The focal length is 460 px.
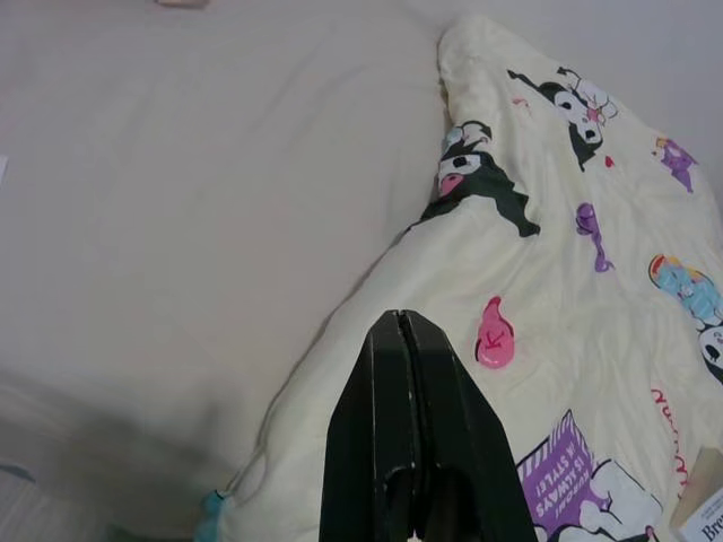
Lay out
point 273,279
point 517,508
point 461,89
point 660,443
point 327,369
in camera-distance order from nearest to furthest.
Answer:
point 517,508
point 327,369
point 273,279
point 660,443
point 461,89

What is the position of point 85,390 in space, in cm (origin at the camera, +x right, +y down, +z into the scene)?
(-20.0, 8.8, 32.4)

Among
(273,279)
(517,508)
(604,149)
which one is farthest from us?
(604,149)

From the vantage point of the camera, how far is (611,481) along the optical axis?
0.420m

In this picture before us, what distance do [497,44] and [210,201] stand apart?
637 mm

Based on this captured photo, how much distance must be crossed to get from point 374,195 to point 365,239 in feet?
0.222

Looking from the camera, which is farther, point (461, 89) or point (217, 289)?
point (461, 89)

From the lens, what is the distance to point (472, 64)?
72.8cm

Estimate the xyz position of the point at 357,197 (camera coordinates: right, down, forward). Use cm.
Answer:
(-0.7, -7.9, 51.2)

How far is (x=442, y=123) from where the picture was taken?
26.40 inches

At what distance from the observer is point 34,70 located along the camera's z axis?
421 mm

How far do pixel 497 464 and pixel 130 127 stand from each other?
0.469 meters

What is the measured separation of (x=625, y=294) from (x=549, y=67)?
18.80 inches

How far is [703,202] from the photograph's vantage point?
841 millimetres

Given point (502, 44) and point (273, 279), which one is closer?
point (273, 279)

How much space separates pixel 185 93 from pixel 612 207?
0.626 meters

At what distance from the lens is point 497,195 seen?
53.1cm

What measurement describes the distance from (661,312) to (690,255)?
0.189 m

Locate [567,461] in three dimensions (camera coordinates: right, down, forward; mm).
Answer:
(183, 174, 405)

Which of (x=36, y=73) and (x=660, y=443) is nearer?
(x=36, y=73)

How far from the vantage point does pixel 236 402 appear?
348 millimetres

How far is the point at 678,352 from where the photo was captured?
0.589 m

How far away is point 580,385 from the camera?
0.462m
